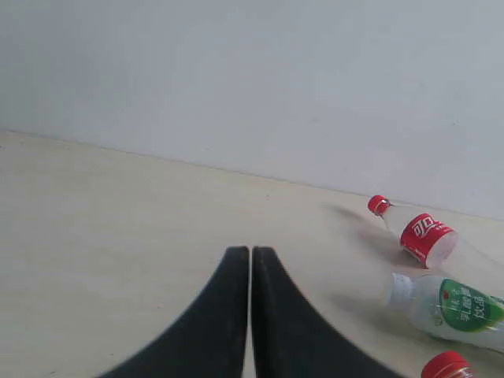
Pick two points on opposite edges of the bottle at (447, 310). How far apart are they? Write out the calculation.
Actual size ≈ 5.7 cm
Opposite edges: (441, 337), (455, 281)
Size in pixels = √((455 − 441)² + (337 − 281)²) = 58 px
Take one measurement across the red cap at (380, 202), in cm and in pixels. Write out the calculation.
Actual size ≈ 3.1 cm
Opposite edges: (371, 212), (385, 197)
Size in pixels = √((385 − 371)² + (212 − 197)²) = 21 px
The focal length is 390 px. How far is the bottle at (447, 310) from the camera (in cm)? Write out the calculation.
Depth = focal length × actual size ÷ size in pixels = 390 × 5.7 ÷ 58 = 38.3 cm
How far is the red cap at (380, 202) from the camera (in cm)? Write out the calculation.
Depth = focal length × actual size ÷ size in pixels = 390 × 3.1 ÷ 21 = 57.6 cm
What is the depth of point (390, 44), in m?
0.605
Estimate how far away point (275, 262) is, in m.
0.105
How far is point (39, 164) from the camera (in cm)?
58.8
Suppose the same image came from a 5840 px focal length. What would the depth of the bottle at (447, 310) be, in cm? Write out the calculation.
Depth = focal length × actual size ÷ size in pixels = 5840 × 5.7 ÷ 58 = 573.9 cm
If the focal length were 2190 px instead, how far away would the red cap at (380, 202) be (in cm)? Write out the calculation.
Depth = focal length × actual size ÷ size in pixels = 2190 × 3.1 ÷ 21 = 323.3 cm
